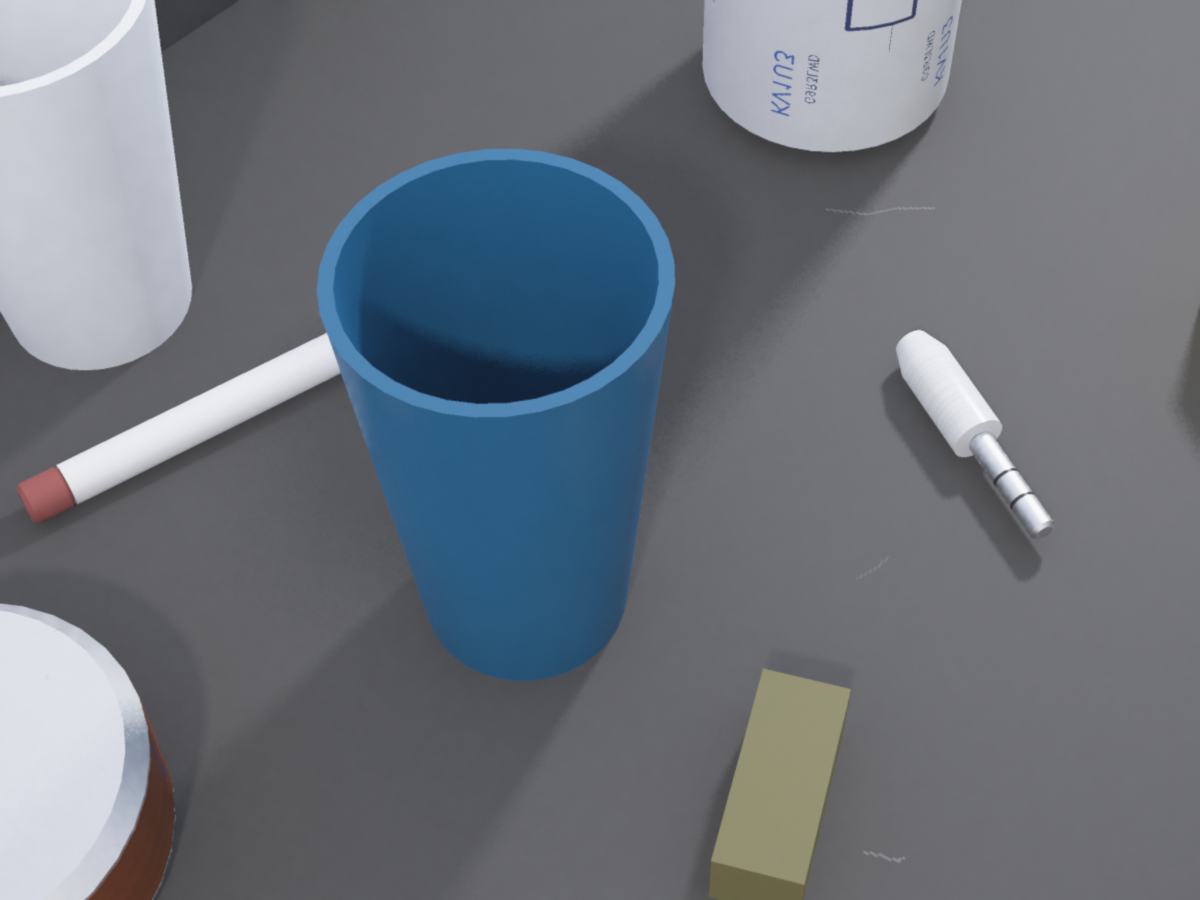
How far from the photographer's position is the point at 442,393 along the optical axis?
1.384ft

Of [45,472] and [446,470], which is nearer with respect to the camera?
[446,470]

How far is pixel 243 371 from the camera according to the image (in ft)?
1.617

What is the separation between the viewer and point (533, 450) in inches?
13.94

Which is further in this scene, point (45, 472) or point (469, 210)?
point (45, 472)

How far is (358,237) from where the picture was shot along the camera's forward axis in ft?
1.226

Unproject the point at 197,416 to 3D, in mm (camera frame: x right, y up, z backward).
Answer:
(-98, 8, -472)

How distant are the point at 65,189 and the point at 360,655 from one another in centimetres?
12.4

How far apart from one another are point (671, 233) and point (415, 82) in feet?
0.307

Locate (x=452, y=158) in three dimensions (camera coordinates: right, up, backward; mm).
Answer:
(-29, 57, -382)

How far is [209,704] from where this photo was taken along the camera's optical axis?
43.6cm

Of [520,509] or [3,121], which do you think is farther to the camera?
[3,121]

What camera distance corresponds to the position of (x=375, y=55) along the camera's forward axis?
1.844 ft

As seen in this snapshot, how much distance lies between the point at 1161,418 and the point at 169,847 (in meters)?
0.256

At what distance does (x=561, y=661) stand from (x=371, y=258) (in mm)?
106

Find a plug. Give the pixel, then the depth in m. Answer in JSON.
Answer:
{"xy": [967, 423], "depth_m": 0.463}

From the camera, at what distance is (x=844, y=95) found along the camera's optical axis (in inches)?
20.09

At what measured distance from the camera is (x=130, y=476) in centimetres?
46.9

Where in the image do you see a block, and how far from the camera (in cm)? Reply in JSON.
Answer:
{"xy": [779, 790], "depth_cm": 40.1}
